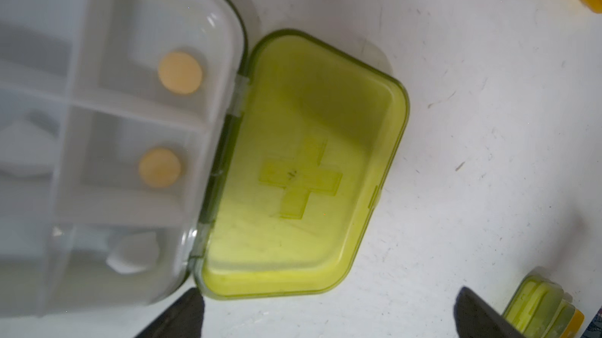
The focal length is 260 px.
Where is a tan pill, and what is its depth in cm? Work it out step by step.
Position in the image: (180, 69)
Opposite edges: (166, 87), (195, 58)
Span in the image = sqrt((195 - 166)**2 + (87 - 58)**2) = 41 px
True span ~ 1.2 cm
Depth = focal length * true span / span in the image = 260 * 1.2 / 41 = 7.6 cm
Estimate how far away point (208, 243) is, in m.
0.103
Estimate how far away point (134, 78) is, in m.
0.076
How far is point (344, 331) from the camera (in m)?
0.162
